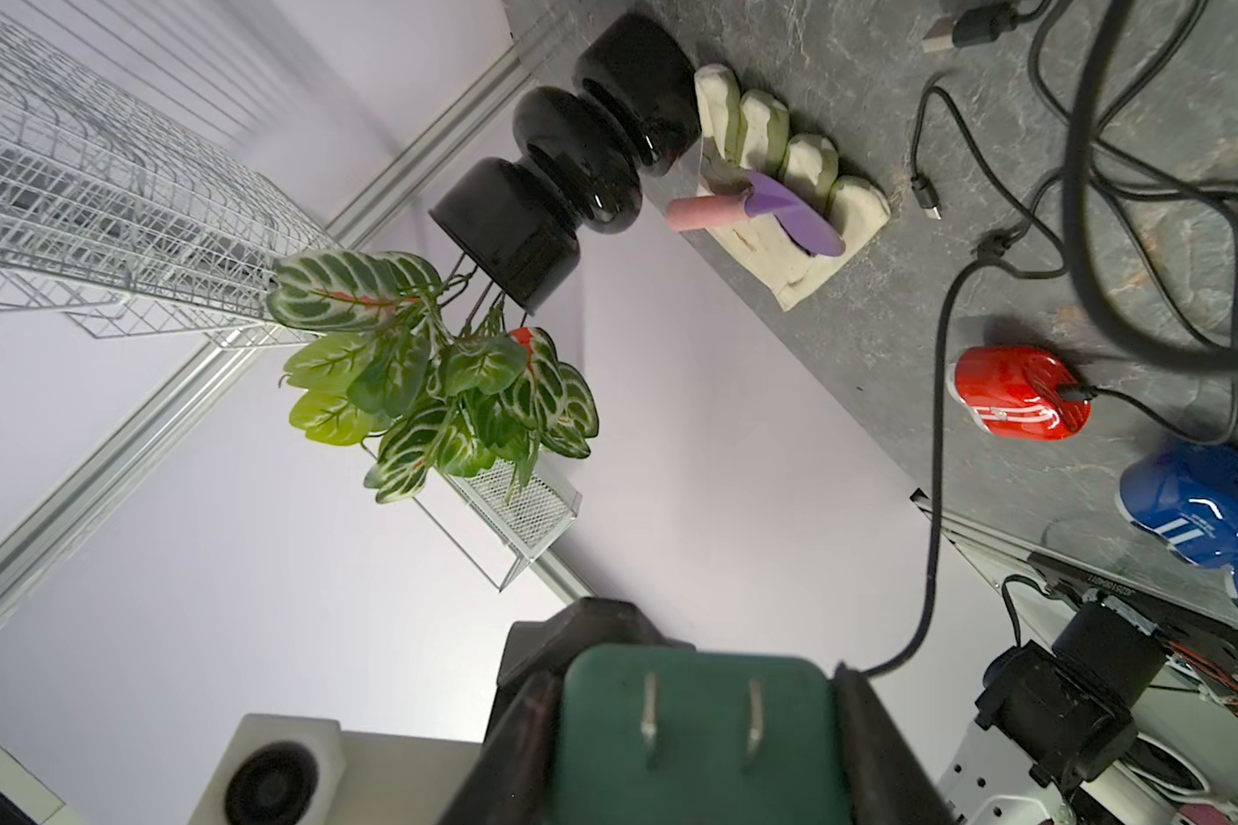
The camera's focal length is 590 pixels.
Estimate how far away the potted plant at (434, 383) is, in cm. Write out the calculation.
True size ≈ 13.0 cm
Edge pixels: (420, 257), (445, 475)
Size in pixels = √((445 - 420)² + (475 - 257)²) = 219 px
Distance = focal length · true size / size in pixels = 590 · 13.0 / 219 = 35.0 cm
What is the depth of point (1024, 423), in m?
0.321
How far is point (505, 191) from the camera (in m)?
0.374
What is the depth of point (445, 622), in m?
0.730
